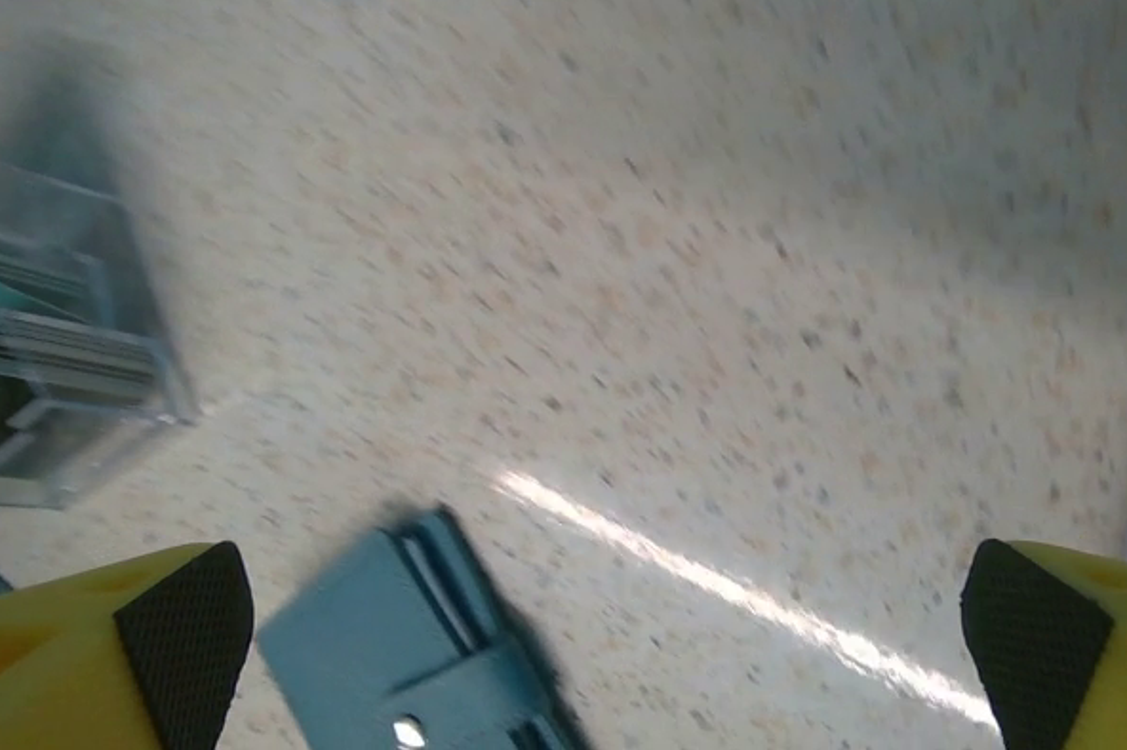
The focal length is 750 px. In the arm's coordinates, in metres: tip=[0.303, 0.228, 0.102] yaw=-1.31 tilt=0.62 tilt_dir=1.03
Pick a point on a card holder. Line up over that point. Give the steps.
Card holder: at (412, 661)
Spot straight below the gripper: (778, 439)
Error right in the image: about -0.101 m
Error up in the image: about -0.070 m
Image right, in the arm's axes = (cos(yaw), sin(yaw)) = (cos(-1.31), sin(-1.31)) = (0.258, -0.966)
Image up, in the arm's axes = (-sin(yaw), cos(yaw)) = (0.966, 0.258)
Move = error right * image right + error up * image up = -0.101 * (0.258, -0.966) + (-0.070) * (0.966, 0.258) = (-0.094, 0.080) m
Target = tip + move = (0.303, 0.228) + (-0.094, 0.080) = (0.209, 0.308) m
Length of the move = sqrt((-0.094)^2 + 0.080^2) = 0.123 m
Already lined up (within 0.02 m)? 0.123 >= 0.02, so no
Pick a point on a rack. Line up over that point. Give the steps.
Rack: at (69, 343)
Spot straight below the gripper: (778, 439)
Error right in the image: about -0.227 m
Error up in the image: about 0.019 m
Image right, in the arm's axes = (cos(yaw), sin(yaw)) = (cos(-1.31), sin(-1.31)) = (0.258, -0.966)
Image up, in the arm's axes = (-sin(yaw), cos(yaw)) = (0.966, 0.258)
Move = error right * image right + error up * image up = -0.227 * (0.258, -0.966) + 0.019 * (0.966, 0.258) = (-0.040, 0.224) m
Target = tip + move = (0.303, 0.228) + (-0.040, 0.224) = (0.263, 0.452) m
Length of the move = sqrt((-0.040)^2 + 0.224^2) = 0.228 m
Already lined up (within 0.02 m)? 0.228 >= 0.02, so no
